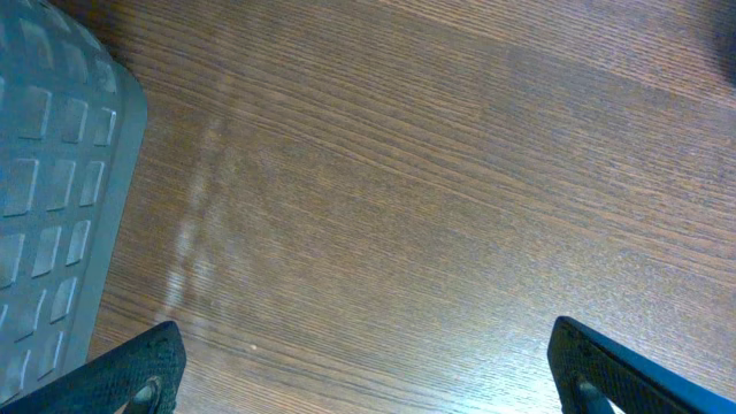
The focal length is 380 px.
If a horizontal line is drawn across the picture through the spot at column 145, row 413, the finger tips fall above it.
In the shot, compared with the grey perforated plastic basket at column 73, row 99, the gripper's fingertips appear lower.
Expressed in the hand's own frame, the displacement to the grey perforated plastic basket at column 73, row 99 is 0.146 metres to the left, 0.040 metres up and 0.117 metres forward.
